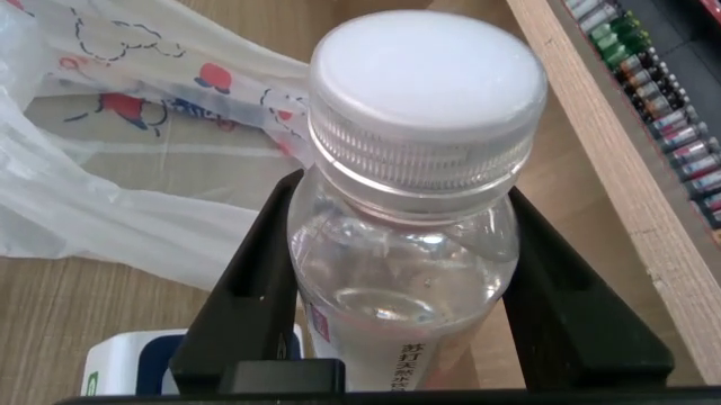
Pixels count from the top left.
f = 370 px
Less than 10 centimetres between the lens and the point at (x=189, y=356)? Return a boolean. true
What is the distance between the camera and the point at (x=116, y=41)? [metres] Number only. 0.264
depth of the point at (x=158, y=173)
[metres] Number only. 0.295
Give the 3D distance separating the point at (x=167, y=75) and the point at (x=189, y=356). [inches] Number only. 11.5
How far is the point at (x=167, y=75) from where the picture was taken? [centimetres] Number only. 29.8
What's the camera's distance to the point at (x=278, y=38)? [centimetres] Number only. 48.2
